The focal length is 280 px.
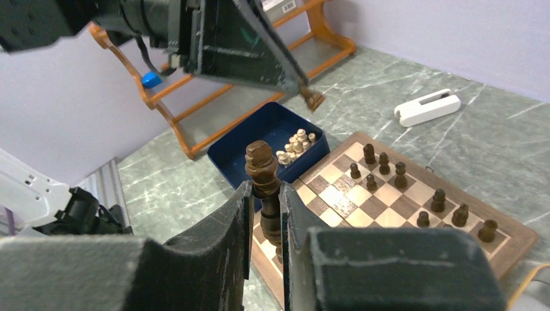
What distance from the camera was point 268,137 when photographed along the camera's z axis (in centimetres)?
62.4

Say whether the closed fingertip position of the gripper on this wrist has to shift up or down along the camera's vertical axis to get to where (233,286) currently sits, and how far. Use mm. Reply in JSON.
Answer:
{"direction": "down", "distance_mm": 17}

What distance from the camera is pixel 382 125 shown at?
53.9 centimetres

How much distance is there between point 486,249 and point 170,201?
55.0 centimetres

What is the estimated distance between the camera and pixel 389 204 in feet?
1.333

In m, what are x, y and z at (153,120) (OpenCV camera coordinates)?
(-0.353, -0.093, 0.782)

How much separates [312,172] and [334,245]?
46.0 centimetres

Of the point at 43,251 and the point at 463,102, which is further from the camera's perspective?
the point at 463,102

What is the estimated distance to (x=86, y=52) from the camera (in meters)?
0.622

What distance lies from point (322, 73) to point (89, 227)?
0.599 meters

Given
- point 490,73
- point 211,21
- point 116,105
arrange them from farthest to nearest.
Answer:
point 116,105
point 490,73
point 211,21

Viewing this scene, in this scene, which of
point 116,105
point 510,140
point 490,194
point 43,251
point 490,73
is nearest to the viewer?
point 43,251

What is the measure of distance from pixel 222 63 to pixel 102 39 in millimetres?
437

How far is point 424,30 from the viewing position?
56.3 cm

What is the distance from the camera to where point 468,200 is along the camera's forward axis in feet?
1.221

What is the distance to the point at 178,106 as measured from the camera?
769mm

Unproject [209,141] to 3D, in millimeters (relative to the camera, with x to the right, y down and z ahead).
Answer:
(-165, -29, 657)

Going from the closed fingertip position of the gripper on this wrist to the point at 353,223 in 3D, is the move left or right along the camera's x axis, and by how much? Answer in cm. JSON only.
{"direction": "right", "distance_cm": 11.2}

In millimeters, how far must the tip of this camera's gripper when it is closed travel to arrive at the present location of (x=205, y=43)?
130

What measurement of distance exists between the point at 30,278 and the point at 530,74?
0.623 meters

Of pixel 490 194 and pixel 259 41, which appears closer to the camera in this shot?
pixel 259 41

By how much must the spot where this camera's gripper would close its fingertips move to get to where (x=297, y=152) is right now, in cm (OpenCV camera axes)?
(3.9, -2.2, 39.4)

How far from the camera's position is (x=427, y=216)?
0.354 meters

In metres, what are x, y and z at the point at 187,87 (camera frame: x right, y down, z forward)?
(-0.248, -0.179, 0.756)

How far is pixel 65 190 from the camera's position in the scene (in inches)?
18.33

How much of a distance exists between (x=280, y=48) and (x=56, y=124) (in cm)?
69.2
